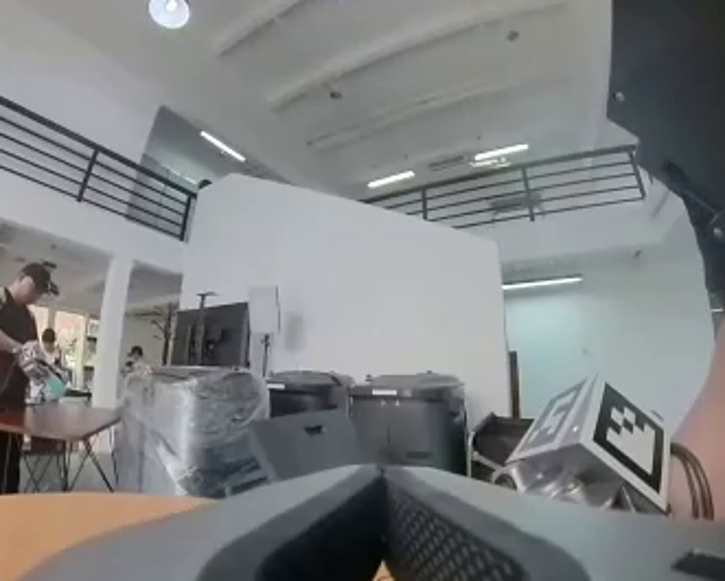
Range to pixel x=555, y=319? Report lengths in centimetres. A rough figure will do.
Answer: 498 centimetres
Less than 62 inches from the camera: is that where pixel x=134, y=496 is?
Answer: yep
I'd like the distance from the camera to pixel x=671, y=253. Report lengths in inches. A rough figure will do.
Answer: 141 inches
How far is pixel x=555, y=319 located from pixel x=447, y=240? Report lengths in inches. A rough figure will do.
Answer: 132 inches
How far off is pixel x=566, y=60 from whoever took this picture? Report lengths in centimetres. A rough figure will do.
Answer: 453 centimetres
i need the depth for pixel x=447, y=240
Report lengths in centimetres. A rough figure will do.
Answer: 289 centimetres
